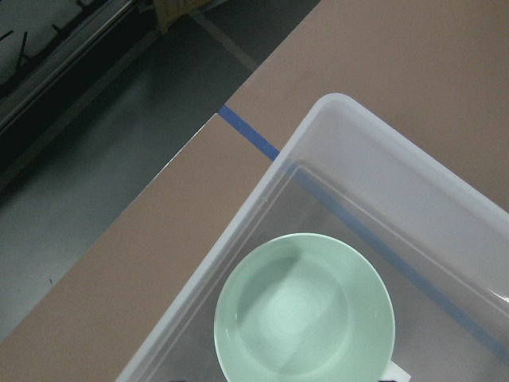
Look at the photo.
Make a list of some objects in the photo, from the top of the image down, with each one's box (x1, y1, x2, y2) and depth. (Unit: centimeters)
clear plastic bin: [119, 94, 509, 382]; 29.7 cm
light green bowl: [214, 233, 394, 382]; 28.7 cm

